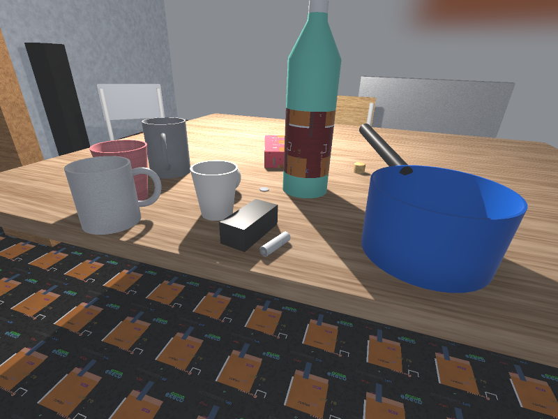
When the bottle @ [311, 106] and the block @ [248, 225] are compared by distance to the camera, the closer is the block.
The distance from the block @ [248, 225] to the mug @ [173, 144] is 0.312 m.
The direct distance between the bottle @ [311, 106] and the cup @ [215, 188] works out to 0.205 m.
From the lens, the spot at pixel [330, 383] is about 1.056 m away.
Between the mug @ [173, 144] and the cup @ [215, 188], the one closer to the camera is the cup.
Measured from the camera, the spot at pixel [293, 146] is 0.516 m away.
